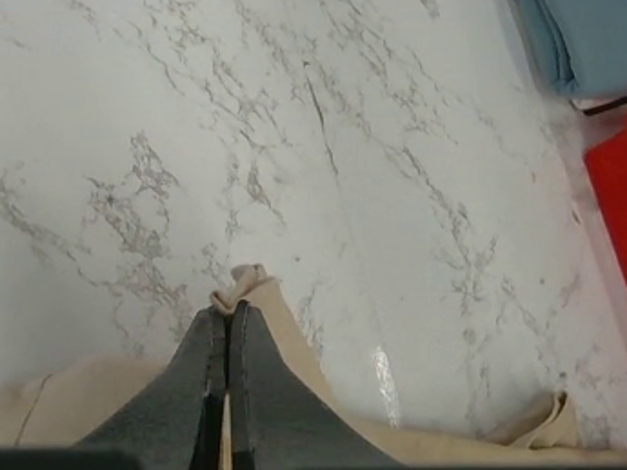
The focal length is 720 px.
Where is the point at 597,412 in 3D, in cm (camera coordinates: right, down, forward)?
(23.9, 15.1, 63.3)

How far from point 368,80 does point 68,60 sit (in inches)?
9.87

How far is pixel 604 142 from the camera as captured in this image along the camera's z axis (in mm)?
676

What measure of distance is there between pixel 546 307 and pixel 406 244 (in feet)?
0.478

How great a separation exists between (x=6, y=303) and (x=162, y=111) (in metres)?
0.179

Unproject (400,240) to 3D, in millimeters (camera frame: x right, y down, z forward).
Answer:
(68, 4, 586)

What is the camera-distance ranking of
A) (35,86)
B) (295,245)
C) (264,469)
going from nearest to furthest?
(264,469) < (35,86) < (295,245)

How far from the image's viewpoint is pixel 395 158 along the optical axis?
604mm

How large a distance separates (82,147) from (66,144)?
11mm

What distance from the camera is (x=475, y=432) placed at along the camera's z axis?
57.1cm

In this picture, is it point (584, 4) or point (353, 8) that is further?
point (584, 4)

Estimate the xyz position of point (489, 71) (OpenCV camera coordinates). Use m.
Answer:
(0.162, -0.152, 0.681)

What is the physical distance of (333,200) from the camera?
1.858 feet

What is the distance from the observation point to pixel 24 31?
0.484m

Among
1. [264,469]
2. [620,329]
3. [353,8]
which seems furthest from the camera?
[620,329]

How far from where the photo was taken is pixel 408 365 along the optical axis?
558 mm

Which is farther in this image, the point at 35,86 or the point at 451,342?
the point at 451,342

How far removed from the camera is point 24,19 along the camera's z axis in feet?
1.597

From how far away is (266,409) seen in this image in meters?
0.091

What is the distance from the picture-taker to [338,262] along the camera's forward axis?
55.4 centimetres

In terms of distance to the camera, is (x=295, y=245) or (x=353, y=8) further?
(x=353, y=8)

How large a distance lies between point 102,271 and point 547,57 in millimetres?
452

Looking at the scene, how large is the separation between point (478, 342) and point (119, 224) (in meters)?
0.305
